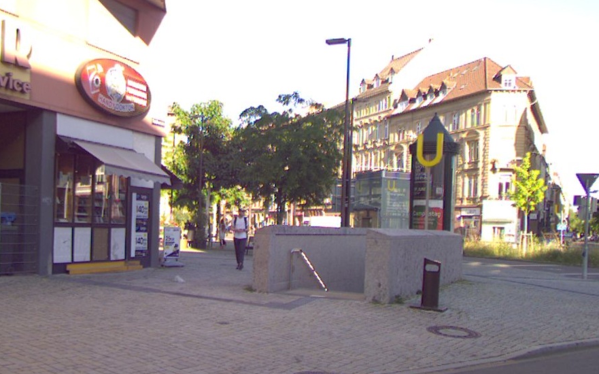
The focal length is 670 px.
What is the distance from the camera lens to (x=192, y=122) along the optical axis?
37821mm

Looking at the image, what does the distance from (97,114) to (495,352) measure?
1036 centimetres

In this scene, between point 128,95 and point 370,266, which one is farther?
point 128,95

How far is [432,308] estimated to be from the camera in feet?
40.9

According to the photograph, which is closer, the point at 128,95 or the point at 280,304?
the point at 280,304

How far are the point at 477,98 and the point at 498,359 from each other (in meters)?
68.7

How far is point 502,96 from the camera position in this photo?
2873 inches

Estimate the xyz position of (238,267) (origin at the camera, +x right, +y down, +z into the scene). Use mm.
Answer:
(-1734, 2183, 19027)

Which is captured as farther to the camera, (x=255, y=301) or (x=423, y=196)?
(x=423, y=196)

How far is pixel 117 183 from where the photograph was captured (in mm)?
17192

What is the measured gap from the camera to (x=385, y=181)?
36259 millimetres

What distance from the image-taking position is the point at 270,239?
14.0 meters

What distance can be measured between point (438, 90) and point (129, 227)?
69027 millimetres

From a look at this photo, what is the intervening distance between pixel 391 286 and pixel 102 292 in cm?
544

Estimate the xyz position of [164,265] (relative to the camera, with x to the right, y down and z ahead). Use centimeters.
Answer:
(-362, 202, 1774)

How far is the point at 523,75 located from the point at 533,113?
4.40 metres

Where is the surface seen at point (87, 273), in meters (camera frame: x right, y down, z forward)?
(-4.63, 1.80, 14.21)

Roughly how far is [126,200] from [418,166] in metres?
11.6

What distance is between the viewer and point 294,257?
15.2 metres

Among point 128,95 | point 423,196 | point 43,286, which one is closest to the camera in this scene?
point 43,286

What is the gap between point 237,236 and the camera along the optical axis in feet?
65.9

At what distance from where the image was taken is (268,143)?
3198cm

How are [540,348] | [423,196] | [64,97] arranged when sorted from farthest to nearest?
[423,196] → [64,97] → [540,348]
